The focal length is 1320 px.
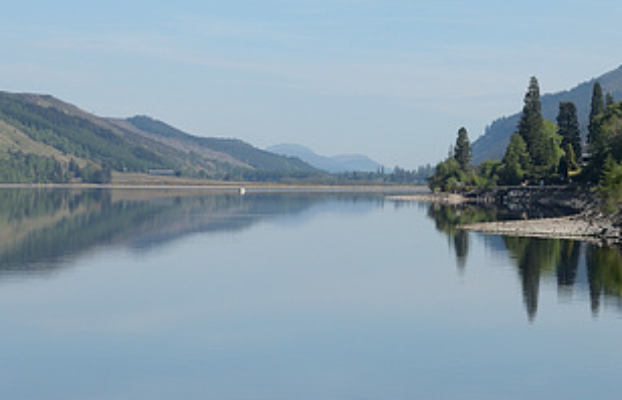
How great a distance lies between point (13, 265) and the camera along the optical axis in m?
76.1

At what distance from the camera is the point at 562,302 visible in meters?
57.5

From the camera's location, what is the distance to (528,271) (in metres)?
74.3

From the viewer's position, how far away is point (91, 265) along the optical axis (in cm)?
7767

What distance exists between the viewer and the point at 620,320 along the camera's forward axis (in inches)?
2004
